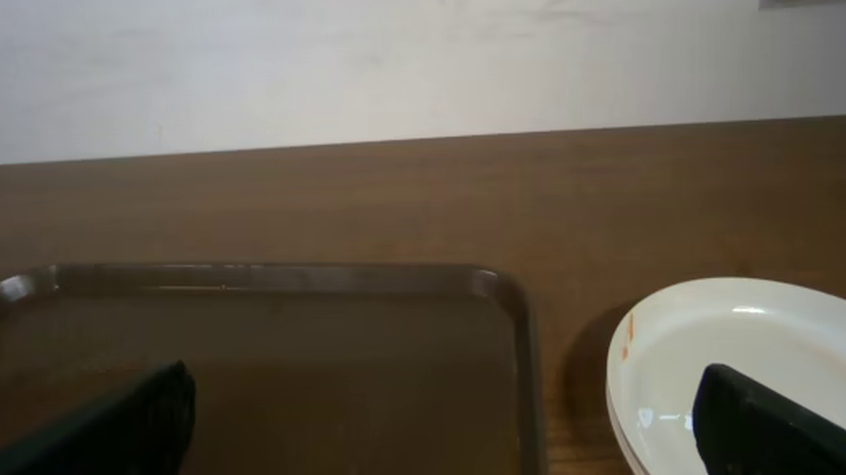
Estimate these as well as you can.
- how far is the plate at column 820, row 348 away from the gripper tips
Give it in m.
- 0.313m
